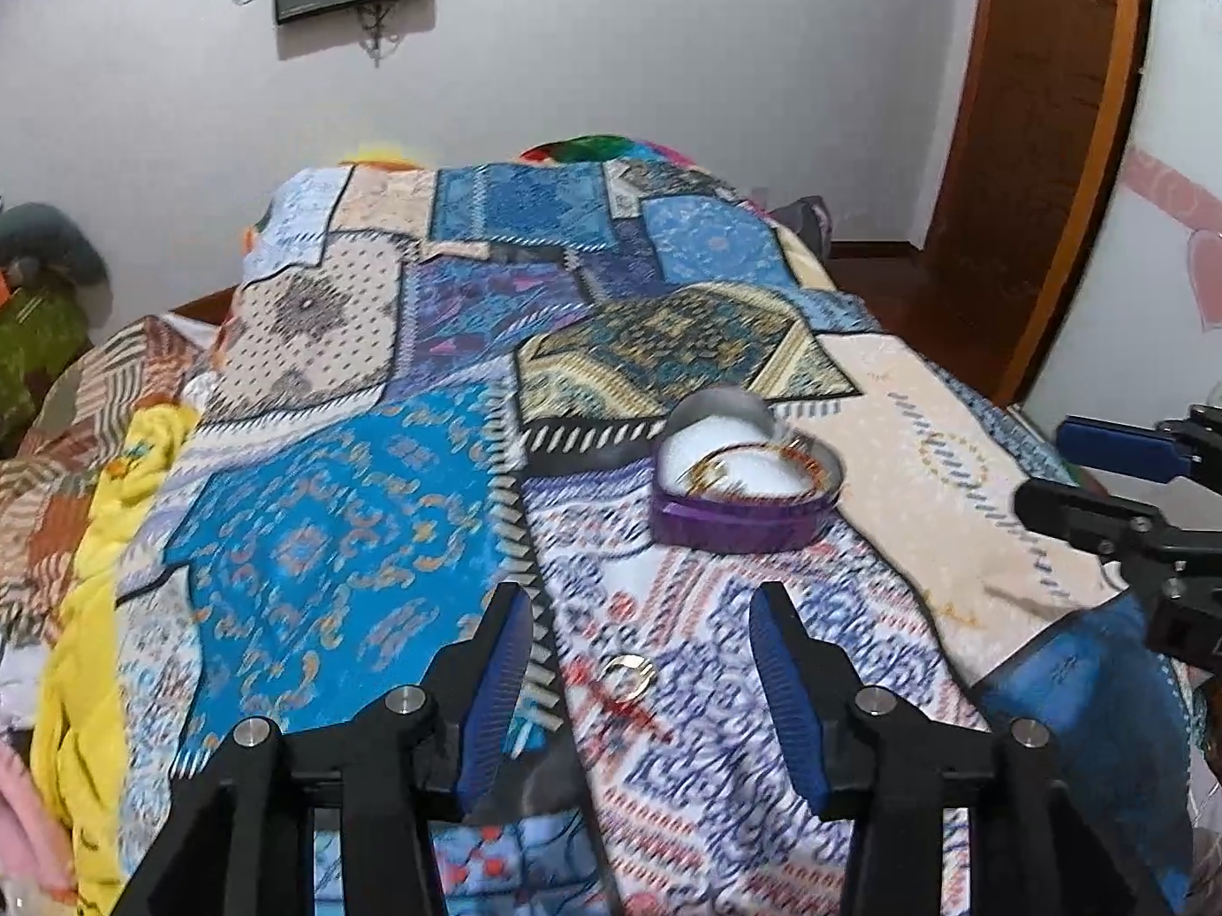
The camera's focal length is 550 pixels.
The width of the purple heart-shaped jewelry box is 9 centimetres.
The real-world distance between the purple heart-shaped jewelry box seen at (x=743, y=500) and the patchwork bedspread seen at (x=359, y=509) is approximately 20 centimetres.
